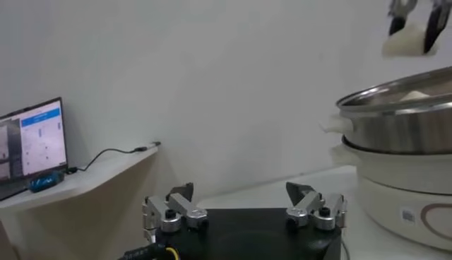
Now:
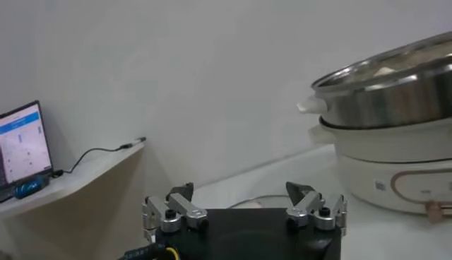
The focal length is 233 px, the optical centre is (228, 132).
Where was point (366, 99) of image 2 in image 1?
[397, 123]
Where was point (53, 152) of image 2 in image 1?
[69, 149]
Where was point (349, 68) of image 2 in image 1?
[377, 89]
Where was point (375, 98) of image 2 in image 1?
[408, 122]
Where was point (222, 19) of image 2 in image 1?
[247, 30]
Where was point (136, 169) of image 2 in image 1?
[148, 173]
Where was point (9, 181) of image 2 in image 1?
[25, 173]
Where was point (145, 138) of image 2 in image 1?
[160, 143]
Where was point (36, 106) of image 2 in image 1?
[58, 102]
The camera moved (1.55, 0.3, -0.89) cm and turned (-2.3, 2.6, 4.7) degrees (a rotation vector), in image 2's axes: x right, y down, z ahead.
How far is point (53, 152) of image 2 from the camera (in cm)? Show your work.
Match in image 1: (69, 149)
Lens distortion: small
Without the rotation = (69, 149) rotated by (2.3, -2.6, -4.7) degrees = (55, 154)
Parallax in x = 55 − 53 = 2 px, too small to triangulate
Depth by eye ≈ 80.2 cm
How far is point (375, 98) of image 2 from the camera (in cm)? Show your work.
Match in image 1: (408, 122)
Lens distortion: small
Without the rotation = (408, 122) rotated by (2.3, -2.6, -4.7) degrees = (391, 99)
Parallax in x = 391 − 375 = 16 px
Pixels from centre = 391 − 228 = 163 px
Depth = (focal length × move right − pixels from centre × move ahead) ÷ parallax = (233 × 1.55 − 163 × (-0.89)) ÷ 16 = (361.15 − (-145.07)) ÷ 16 = 506.22 ÷ 16 = 31.6 cm
